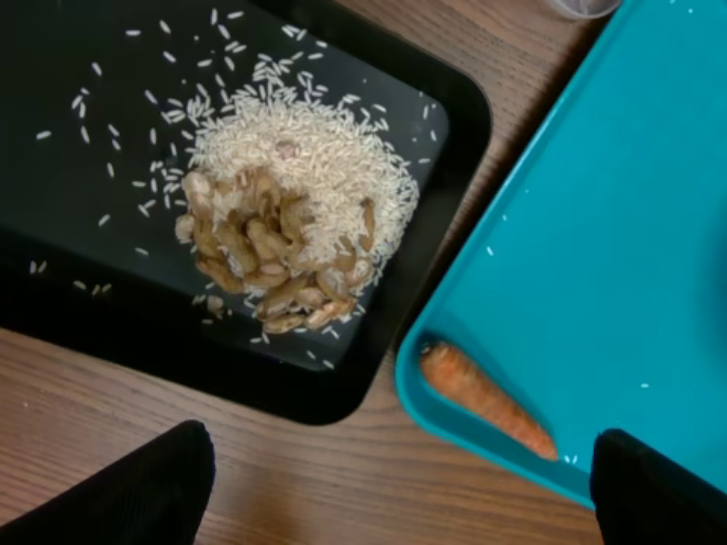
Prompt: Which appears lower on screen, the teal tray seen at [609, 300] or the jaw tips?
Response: the jaw tips

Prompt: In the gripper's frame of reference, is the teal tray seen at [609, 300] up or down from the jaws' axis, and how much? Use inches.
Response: down by 2.9 in

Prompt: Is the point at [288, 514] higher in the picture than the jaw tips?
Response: no

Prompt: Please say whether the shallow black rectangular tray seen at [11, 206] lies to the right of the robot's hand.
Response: no

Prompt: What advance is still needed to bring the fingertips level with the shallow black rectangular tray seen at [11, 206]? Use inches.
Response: ~6.1 in

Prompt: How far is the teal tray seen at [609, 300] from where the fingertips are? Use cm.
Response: ~24.0 cm

